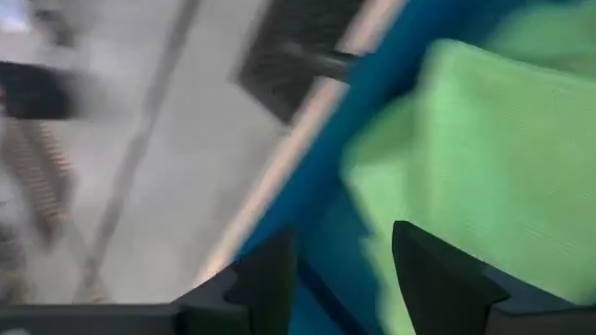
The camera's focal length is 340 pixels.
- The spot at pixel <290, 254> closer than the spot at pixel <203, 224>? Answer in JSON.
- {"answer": true}
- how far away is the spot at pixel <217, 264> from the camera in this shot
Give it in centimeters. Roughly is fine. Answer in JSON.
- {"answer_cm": 32}
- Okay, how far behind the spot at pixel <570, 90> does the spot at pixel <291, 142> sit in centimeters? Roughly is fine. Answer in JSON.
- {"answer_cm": 13}
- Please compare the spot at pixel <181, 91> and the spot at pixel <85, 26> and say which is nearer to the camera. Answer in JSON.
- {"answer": "spot at pixel <181, 91>"}
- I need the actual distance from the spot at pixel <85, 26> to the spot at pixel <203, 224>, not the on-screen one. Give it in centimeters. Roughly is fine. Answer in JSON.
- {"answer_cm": 149}
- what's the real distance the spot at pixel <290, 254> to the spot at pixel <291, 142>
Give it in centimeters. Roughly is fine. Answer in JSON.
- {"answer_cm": 17}
